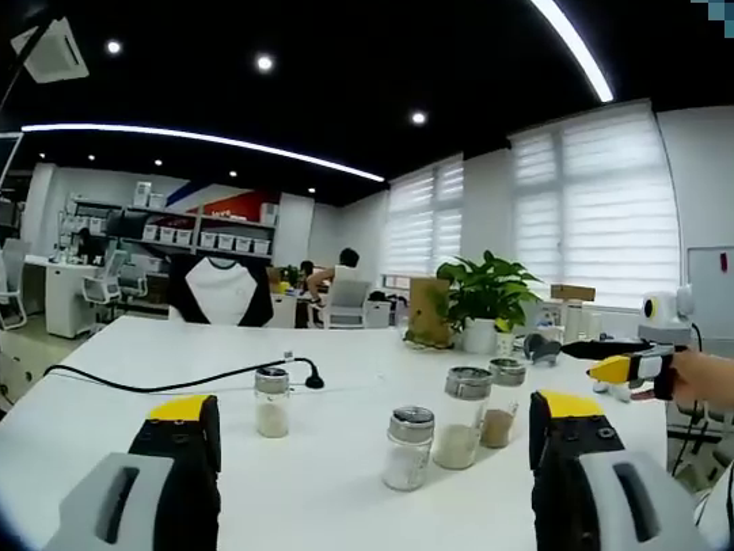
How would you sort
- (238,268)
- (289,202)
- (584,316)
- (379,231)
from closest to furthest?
1. (584,316)
2. (238,268)
3. (379,231)
4. (289,202)

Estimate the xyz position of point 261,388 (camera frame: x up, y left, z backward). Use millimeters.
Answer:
(-139, 130, -314)

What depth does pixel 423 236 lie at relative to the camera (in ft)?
12.442

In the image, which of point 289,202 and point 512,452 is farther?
point 289,202

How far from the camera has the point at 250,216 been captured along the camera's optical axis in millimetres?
4858

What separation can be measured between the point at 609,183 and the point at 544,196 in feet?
2.271

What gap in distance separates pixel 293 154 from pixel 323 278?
5.967 feet

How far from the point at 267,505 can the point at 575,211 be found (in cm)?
272.4

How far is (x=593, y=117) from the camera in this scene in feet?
5.613

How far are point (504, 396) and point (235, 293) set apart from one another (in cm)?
106.1

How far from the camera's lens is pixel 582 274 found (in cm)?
188.8

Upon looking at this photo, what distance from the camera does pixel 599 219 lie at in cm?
176.6

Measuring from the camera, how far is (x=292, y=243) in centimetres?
514.9

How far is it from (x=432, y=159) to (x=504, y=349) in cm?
337.5

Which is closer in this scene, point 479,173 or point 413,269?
point 479,173

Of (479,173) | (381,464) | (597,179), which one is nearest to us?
(381,464)

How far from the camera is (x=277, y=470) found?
0.246 m

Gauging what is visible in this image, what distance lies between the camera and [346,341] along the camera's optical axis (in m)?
0.992

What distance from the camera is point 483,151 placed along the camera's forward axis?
2.875 m

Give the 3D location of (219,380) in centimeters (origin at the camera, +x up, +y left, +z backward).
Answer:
(-19.8, 28.0, -46.0)

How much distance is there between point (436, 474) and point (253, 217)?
526.5 centimetres

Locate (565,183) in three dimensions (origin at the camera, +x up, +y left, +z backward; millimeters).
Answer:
(835, -1801, -2049)

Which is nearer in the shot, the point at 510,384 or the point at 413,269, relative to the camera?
the point at 510,384
